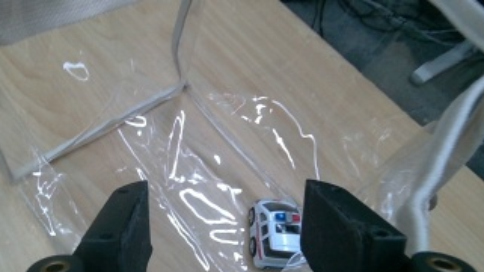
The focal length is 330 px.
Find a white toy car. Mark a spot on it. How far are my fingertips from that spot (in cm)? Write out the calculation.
Where the fingertips would meet: at (224, 206), depth ≈ 11.2 cm
White toy car: at (273, 215), depth ≈ 26.5 cm
Ahead = object depth - fingertip depth = 26.5 - 11.2 = 15.3 cm
Right of the fingertips ≈ 5.2 cm
Down from the fingertips ≈ 1.8 cm
Distance = √(ahead² + right² + down²) = √(15.3² + 5.2² + 1.8²) = 16.3 cm
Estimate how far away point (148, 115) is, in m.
0.34
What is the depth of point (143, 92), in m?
0.35
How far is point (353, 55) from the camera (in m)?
1.46
